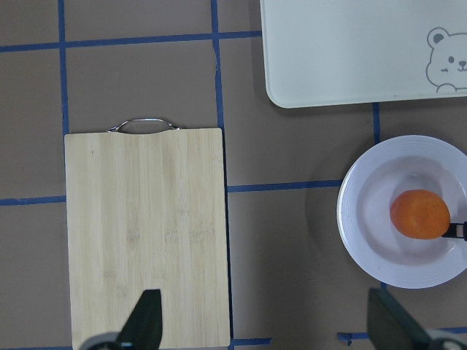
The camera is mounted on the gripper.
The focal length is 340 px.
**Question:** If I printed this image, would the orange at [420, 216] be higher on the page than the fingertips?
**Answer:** Yes.

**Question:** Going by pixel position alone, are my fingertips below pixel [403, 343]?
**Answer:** No.

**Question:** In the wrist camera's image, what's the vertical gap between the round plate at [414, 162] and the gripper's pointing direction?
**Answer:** 0.039 metres up.

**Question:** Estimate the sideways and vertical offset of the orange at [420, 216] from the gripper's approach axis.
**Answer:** 0.236 metres right; 0.031 metres down.

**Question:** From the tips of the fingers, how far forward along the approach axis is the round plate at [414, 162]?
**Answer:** Approximately 0.351 metres.

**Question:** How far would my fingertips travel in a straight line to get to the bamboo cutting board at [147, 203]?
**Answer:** Approximately 0.390 metres.

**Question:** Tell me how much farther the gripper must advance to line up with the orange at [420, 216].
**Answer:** Approximately 0.298 metres.

